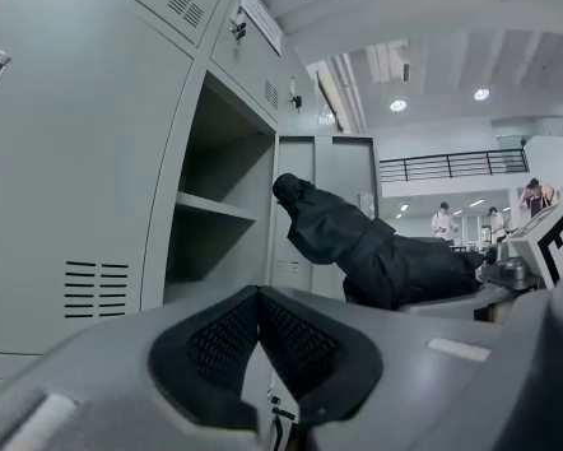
(1) From the camera, how far is the spot at pixel column 257, row 306?
Solution: 108 mm
(2) How far from the camera would you say the spot at pixel column 354, row 319 is?
Solution: 79 mm
(3) Which is closer to where the photo was taken from, the spot at pixel column 408, row 63 or the spot at pixel column 394, row 187?
Solution: the spot at pixel column 408, row 63
(4) Judging from the image, how far is the spot at pixel column 348, row 272 from the spot at pixel column 394, row 187?
Solution: 6805 mm
(5) distance from the spot at pixel column 257, row 306 to the spot at pixel column 412, row 185?
Solution: 7085 mm
(6) The spot at pixel column 296, row 21 — depth?
Solution: 1132 mm
